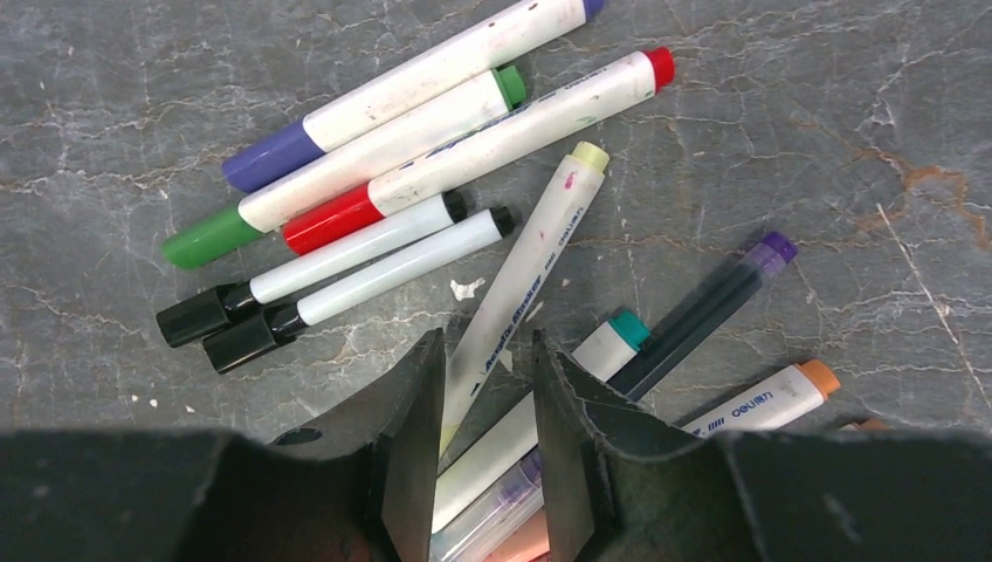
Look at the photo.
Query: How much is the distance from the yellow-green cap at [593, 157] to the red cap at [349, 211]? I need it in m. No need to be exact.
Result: 0.07 metres
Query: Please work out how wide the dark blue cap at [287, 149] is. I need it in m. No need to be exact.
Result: 0.01 metres
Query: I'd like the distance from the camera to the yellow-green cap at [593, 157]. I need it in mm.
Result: 143 millimetres
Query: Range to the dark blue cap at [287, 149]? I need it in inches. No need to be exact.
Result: 6 inches
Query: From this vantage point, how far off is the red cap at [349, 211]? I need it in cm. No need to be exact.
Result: 15 centimetres
